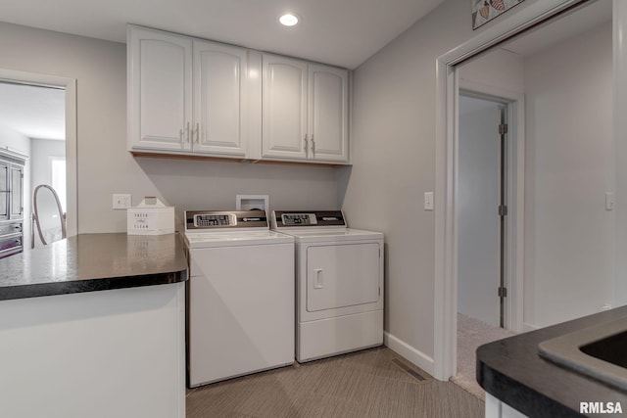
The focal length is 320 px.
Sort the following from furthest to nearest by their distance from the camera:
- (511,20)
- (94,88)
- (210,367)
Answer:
(94,88), (210,367), (511,20)

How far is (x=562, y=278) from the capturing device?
2.39m

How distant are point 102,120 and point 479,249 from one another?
3318 mm

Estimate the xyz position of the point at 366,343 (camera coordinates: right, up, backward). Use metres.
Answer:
(0.40, -1.00, -2.37)

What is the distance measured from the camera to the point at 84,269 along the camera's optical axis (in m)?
0.99

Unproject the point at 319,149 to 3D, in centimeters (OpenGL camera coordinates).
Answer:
(5, 51, -270)

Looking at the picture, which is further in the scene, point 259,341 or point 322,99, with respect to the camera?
point 322,99

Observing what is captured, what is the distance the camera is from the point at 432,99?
6.54 ft

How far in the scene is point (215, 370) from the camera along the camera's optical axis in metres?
1.94

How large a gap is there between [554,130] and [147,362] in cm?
297

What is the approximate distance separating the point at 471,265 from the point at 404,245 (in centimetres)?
119

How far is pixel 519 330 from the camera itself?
264cm

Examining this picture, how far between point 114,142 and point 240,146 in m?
0.94

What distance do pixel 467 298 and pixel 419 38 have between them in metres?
2.34

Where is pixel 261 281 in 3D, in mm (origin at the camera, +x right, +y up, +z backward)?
(-340, -470, -2066)

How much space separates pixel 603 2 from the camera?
192cm

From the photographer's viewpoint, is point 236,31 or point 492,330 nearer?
point 236,31

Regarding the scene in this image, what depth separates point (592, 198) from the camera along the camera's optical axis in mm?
2229

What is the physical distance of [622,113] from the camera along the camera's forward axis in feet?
3.80

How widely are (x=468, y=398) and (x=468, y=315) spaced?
4.62ft

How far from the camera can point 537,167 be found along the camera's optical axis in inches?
101

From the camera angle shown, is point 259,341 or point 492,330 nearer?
point 259,341

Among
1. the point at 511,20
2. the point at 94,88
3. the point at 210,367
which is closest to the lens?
the point at 511,20
